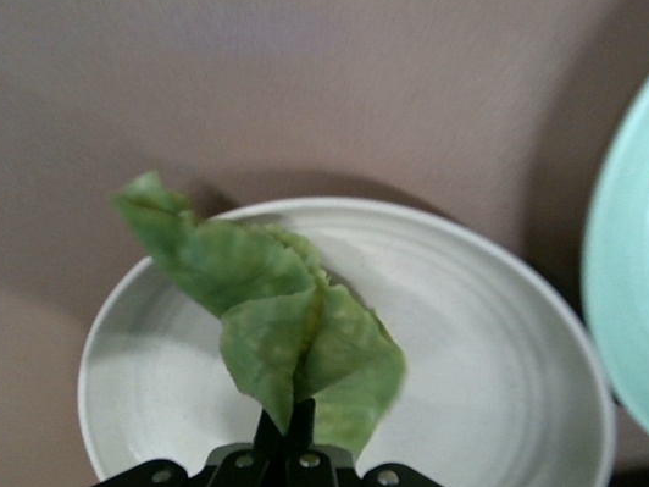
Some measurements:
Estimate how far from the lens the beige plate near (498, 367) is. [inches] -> 6.8 inches.
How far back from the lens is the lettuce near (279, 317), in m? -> Approximately 0.144 metres.
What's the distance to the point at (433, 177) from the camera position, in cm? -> 16.4 centimetres or so.
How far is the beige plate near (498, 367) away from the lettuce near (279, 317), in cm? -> Just about 8.5 centimetres.
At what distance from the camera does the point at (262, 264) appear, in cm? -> The point at (262, 264) sits about 14.8 centimetres away.
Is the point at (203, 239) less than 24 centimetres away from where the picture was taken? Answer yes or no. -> yes
